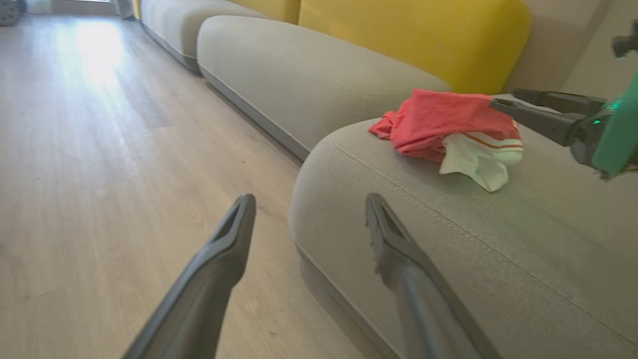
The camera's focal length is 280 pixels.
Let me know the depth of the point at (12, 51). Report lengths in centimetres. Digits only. 145.8
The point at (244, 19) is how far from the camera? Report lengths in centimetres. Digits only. 132.4
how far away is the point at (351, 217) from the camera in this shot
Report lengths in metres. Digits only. 0.425
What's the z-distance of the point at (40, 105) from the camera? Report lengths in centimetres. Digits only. 103.9
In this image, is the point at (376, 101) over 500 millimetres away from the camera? yes
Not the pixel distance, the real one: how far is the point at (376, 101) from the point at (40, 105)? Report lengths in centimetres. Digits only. 130.0
